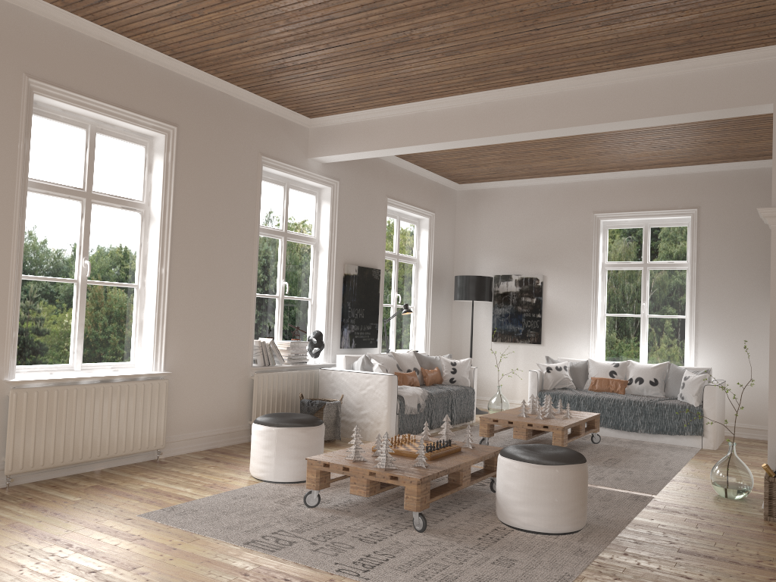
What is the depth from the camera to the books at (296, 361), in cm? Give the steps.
Edge pixels: (285, 362), (308, 361)
Real span across the view ≈ 22.3 cm
Span in the image = sqrt((308 - 285)^2 + (362 - 361)^2) = 23 px
Focal length ≈ 670 px
Distance = focal length * real span / span in the image = 670 * 22.3 / 23 = 649.6 cm
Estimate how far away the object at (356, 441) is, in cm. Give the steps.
Edge pixels: (356, 424), (363, 461)
Real span across the view ≈ 22.1 cm
Span in the image = sqrt((363 - 356)^2 + (461 - 424)^2) = 38 px
Distance = focal length * real span / span in the image = 670 * 22.1 / 38 = 389.7 cm
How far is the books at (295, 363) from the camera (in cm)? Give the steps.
Edge pixels: (284, 363), (307, 363)
Real span across the view ≈ 22.1 cm
Span in the image = 307 - 284 = 23 px
Distance = focal length * real span / span in the image = 670 * 22.1 / 23 = 643.8 cm
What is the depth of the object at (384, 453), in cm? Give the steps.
Edge pixels: (385, 432), (395, 469)
Real span across the view ≈ 21.4 cm
Span in the image = sqrt((395 - 385)^2 + (469 - 432)^2) = 38 px
Distance = focal length * real span / span in the image = 670 * 21.4 / 38 = 377.3 cm
